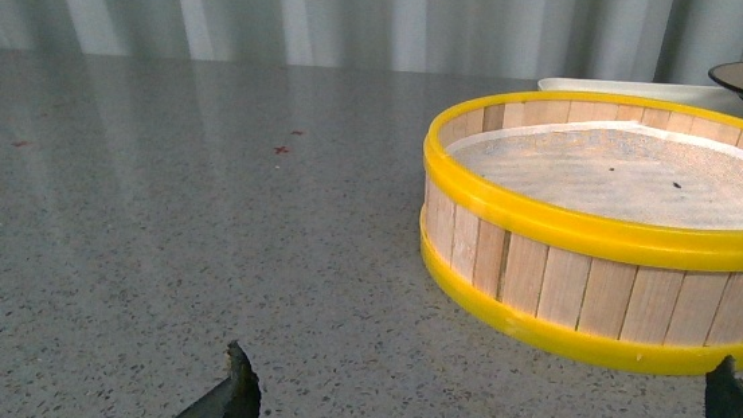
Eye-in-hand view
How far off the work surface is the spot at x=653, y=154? It's 0.035 m up.
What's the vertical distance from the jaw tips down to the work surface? The tips are 0.081 m up.
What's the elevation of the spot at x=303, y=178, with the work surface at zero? Its height is 0.000 m.
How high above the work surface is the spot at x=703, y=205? Its height is 0.028 m.
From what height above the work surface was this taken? It's 0.152 m up.
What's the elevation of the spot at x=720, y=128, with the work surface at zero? Its height is 0.059 m.
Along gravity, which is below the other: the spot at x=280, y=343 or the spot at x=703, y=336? The spot at x=280, y=343 is lower.
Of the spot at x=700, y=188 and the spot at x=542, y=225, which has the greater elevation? The spot at x=542, y=225 is higher.
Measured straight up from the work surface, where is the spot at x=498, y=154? Its height is 0.034 m.
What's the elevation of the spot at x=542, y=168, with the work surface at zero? Its height is 0.029 m.
